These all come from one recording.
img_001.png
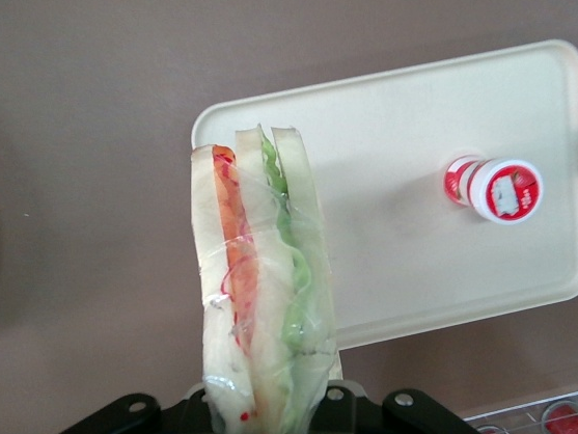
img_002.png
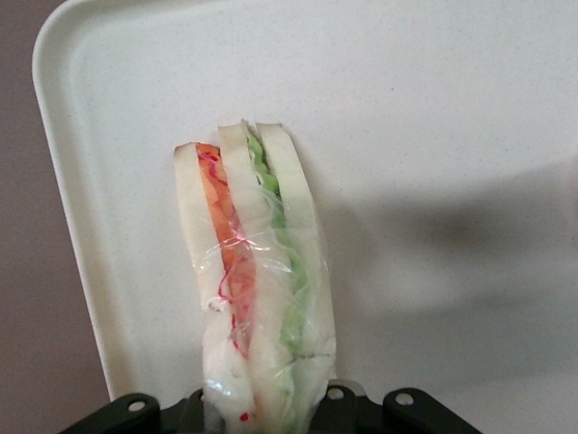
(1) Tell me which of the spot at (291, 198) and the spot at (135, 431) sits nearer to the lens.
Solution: The spot at (135, 431)
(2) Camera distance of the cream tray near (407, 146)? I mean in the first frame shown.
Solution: 38.5 cm
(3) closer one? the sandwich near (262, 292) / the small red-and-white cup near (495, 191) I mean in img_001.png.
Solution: The sandwich
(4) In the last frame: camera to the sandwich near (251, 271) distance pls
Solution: 12.3 cm
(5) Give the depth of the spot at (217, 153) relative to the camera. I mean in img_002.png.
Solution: 15.6 cm
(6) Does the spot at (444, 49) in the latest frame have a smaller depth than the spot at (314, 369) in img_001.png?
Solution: No
